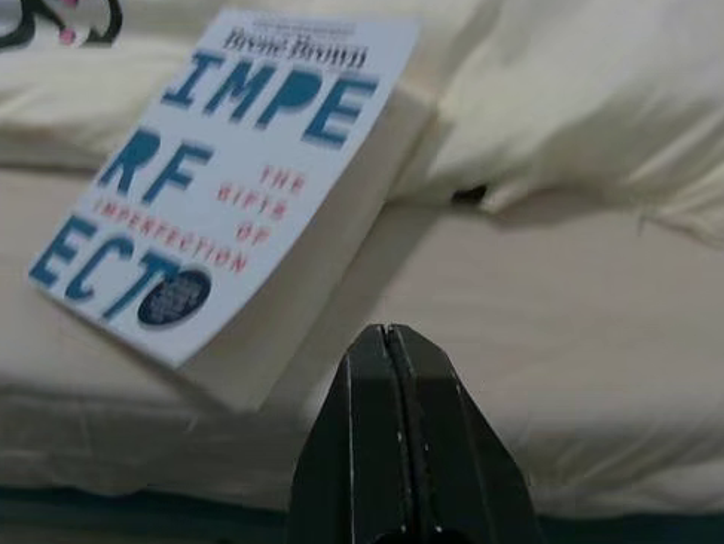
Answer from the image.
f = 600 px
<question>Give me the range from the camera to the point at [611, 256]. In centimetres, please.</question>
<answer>approximately 32.7 centimetres</answer>
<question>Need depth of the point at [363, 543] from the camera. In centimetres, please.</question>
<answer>approximately 6.3 centimetres</answer>
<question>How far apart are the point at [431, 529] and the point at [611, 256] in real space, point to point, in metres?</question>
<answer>approximately 0.292 metres</answer>
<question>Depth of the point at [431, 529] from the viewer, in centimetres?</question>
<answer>approximately 6.5 centimetres</answer>
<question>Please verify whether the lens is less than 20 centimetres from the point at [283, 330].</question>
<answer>no</answer>
